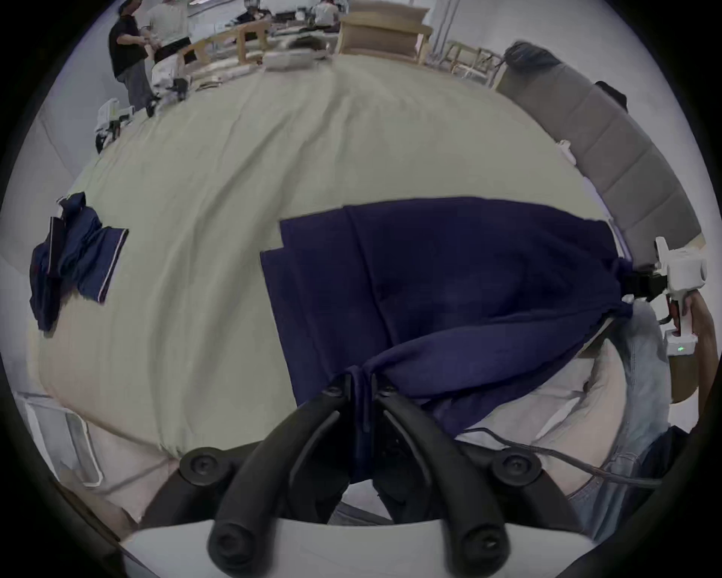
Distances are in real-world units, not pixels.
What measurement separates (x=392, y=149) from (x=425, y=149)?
0.050m

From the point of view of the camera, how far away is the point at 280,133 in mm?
226

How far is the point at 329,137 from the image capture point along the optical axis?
9.01 inches

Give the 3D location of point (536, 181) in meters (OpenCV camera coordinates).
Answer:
(0.328, -0.201, 0.277)

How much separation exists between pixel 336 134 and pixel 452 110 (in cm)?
30.3

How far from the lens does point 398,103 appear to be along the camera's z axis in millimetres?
289

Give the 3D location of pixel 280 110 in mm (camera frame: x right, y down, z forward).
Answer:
(-127, -283, 243)

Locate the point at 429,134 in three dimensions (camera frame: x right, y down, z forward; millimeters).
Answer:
(103, -234, 257)

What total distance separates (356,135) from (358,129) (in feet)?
0.059

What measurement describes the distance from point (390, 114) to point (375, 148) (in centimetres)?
11.3

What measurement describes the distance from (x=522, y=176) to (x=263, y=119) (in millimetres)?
433

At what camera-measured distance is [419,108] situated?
0.963ft

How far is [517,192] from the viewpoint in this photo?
9.94 inches

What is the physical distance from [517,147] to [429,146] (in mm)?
282

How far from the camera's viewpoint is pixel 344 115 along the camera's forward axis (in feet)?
0.813

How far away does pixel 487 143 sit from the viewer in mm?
286

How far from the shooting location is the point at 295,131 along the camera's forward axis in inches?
8.93

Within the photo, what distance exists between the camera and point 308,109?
24.8 centimetres
